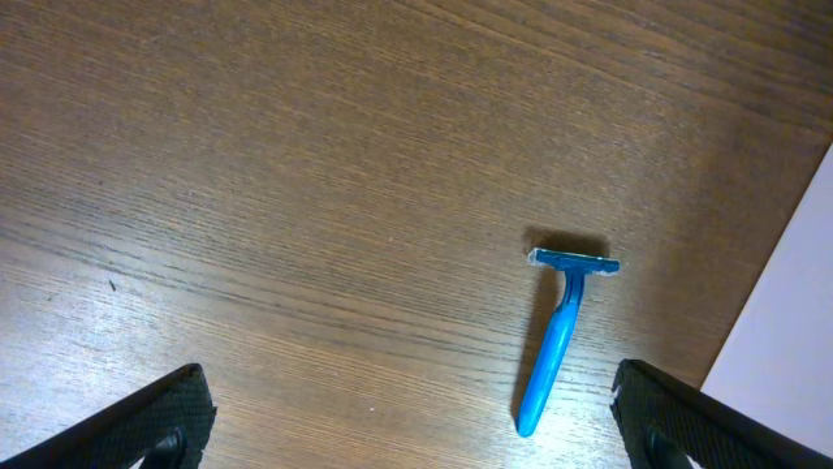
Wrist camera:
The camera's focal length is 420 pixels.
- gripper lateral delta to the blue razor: Right by 3.1 inches
